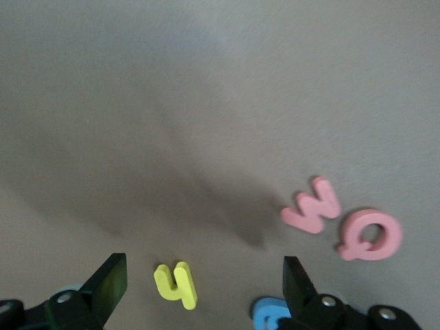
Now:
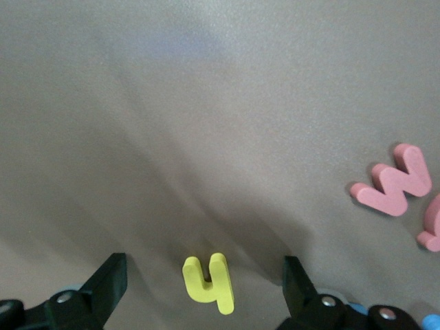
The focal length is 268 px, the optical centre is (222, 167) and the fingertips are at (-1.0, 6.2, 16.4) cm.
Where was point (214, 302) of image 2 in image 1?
[180, 300]
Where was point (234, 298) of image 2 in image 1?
[196, 298]
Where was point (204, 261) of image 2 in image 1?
[171, 267]
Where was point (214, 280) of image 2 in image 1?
[178, 283]
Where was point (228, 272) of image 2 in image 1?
[191, 277]
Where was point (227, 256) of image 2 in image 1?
[190, 265]
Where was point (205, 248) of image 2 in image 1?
[172, 257]
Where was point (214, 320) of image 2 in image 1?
[180, 314]
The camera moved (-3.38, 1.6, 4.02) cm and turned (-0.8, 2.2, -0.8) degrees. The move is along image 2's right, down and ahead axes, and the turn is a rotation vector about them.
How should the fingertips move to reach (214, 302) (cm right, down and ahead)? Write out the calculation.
Same point in image 1: (180, 300)
Lens distortion: small
Corrected for the turn = (180, 300) rotated by (0.8, -2.2, 0.8) degrees = (168, 296)
Disparity in x = 168 - 214 = -46 px
Pixels from centre = 168 - 222 = -54 px
Depth = (focal length × move right - pixels from centre × move ahead) / disparity = (268 × (-3.38) - (-54) × 4.02) / (-46) = (-905.84 - (-217.08)) / (-46) = -688.76 / (-46) = 15.0 cm
Right of the camera = (x - centre x) × depth / focal length = (214 - 222) × 15.0 / 268 = -0.4 cm
Down from the camera = (y - centre y) × depth / focal length = (302 - 167) × 15.0 / 268 = 7.6 cm
From the fingertips = (right, down, depth) - fingertips = (-0.4, 7.6, 15.0) - (-1.0, 6.2, 16.4) = (0.6, 1.4, -1.4) cm
Is that point where the fingertips would close? maybe
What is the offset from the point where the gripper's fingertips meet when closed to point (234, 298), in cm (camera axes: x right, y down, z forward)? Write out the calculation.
Same point in image 1: (196, 298)
Lens distortion: small
Corrected for the turn = (196, 298) rotated by (0.8, -2.2, 0.8) degrees = (184, 294)
Disparity in x = 184 - 234 = -50 px
Pixels from centre = 184 - 222 = -38 px
Depth = (focal length × move right - pixels from centre × move ahead) / disparity = (268 × (-3.38) - (-38) × 4.02) / (-50) = (-905.84 - (-152.76)) / (-50) = -753.08 / (-50) = 15.1 cm
Right of the camera = (x - centre x) × depth / focal length = (234 - 222) × 15.1 / 268 = 0.7 cm
Down from the camera = (y - centre y) × depth / focal length = (298 - 167) × 15.1 / 268 = 7.4 cm
From the fingertips = (right, down, depth) - fingertips = (0.7, 7.4, 15.1) - (-1.0, 6.2, 16.4) = (1.7, 1.2, -1.3) cm
Is that point where the fingertips would close? maybe
